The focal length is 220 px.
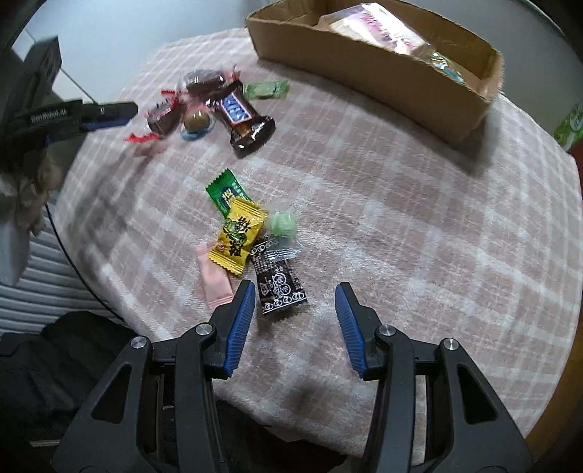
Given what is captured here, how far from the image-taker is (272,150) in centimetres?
17.2

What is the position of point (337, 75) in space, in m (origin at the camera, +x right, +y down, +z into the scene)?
(0.042, -0.146, 0.172)

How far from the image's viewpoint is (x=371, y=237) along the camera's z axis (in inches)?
5.50

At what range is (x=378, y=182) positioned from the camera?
0.150 metres

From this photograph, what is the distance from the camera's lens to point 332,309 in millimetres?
131

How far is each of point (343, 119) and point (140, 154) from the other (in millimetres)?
219

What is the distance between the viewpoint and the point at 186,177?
178 millimetres

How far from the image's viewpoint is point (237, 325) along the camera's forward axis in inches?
3.21

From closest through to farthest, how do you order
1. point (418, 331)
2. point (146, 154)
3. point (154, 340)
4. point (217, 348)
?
point (217, 348)
point (418, 331)
point (154, 340)
point (146, 154)

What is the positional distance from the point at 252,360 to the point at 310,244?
0.286 ft

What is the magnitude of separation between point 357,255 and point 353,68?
154 mm

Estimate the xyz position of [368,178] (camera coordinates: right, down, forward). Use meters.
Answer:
(0.055, -0.037, 0.153)

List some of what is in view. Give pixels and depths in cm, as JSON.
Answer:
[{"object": "green packet", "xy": [224, 191], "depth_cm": 16.0}, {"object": "black candy wrapper", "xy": [279, 286], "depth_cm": 13.1}, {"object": "yellow packet", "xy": [241, 235], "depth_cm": 14.4}, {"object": "pink packet", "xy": [217, 282], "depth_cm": 14.4}]

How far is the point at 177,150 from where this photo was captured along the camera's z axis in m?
0.192

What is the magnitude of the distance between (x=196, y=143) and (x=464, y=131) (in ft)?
0.773

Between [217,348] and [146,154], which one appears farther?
[146,154]

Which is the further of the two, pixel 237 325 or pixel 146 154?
pixel 146 154

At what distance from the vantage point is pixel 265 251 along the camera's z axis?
0.458 feet
